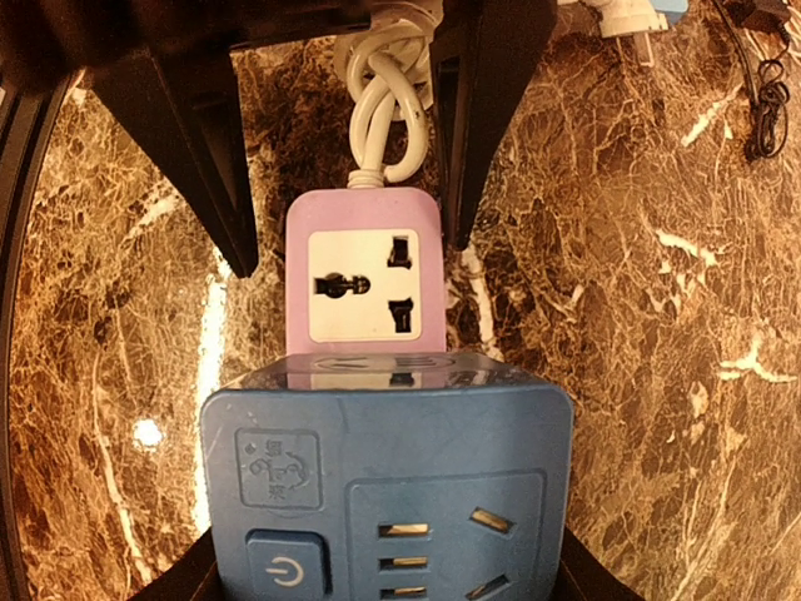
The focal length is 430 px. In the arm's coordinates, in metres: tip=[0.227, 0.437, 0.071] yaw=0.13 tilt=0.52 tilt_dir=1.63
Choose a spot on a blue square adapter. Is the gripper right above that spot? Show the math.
Blue square adapter: at (371, 476)
Where the gripper would land: (390, 519)
Offset right in the image ≈ -0.004 m
Offset up in the image ≈ 0.024 m
Image right, in the arm's axes = (cos(yaw), sin(yaw)) = (cos(0.13), sin(0.13)) = (0.992, 0.130)
Image up, in the arm's axes = (-sin(yaw), cos(yaw)) = (-0.130, 0.992)
Move = offset right · image right + offset up · image up = -0.004 · (0.992, 0.130) + 0.024 · (-0.130, 0.992) = (-0.007, 0.023) m
Goal = tip + move = (0.227, 0.437) + (-0.007, 0.023) = (0.220, 0.460) m
Length of the move = √((-0.007)² + 0.023²) = 0.024 m
Lined up (within 0.02 m)? 0.024 ≥ 0.02, so no
